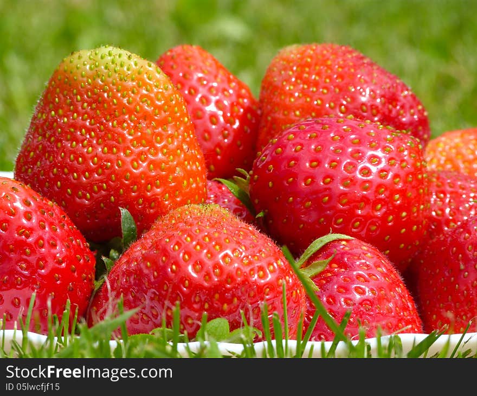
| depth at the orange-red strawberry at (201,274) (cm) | 23.6 |
